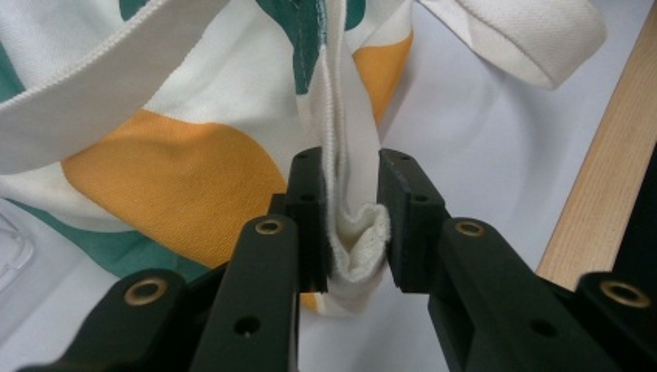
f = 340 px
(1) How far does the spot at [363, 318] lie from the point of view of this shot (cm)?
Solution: ~14.1 cm
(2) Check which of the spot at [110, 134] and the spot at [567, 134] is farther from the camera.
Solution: the spot at [567, 134]
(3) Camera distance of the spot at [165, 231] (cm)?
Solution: ~11.0 cm
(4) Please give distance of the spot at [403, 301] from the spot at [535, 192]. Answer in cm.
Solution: ~8.5 cm
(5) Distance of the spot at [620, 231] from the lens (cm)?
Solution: ~16.7 cm
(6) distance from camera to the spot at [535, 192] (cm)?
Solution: ~16.4 cm
